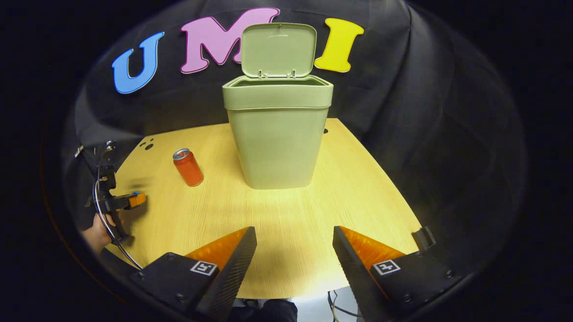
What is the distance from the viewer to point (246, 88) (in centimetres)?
22.8

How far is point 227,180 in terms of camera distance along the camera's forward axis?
0.43 meters

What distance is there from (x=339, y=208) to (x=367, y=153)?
0.976 ft

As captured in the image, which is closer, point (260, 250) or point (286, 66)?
point (260, 250)

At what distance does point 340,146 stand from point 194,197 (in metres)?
0.52

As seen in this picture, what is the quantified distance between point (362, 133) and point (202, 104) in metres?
0.83

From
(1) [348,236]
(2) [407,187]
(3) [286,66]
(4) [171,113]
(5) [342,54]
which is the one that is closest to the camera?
(1) [348,236]

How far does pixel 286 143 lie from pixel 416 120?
636 millimetres

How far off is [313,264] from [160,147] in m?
0.80

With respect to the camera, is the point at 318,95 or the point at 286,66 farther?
the point at 286,66

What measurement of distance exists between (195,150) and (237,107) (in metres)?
0.41

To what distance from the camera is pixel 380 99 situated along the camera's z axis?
2.030 ft

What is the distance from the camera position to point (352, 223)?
32.1 centimetres

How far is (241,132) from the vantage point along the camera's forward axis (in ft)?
0.94

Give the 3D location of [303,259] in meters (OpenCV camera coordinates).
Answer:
(0.031, 0.228, 0.260)

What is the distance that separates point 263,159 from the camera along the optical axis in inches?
13.29

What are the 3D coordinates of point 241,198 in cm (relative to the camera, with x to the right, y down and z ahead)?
(-11.6, 10.9, 38.4)

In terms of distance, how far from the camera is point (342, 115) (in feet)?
2.36

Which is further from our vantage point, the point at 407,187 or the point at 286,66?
the point at 407,187

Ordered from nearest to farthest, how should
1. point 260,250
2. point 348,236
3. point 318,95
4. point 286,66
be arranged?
point 348,236
point 318,95
point 260,250
point 286,66

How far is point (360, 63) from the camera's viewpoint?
1.566 ft

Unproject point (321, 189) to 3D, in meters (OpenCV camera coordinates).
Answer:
(0.094, 0.086, 0.407)

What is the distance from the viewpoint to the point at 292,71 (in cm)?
35.7
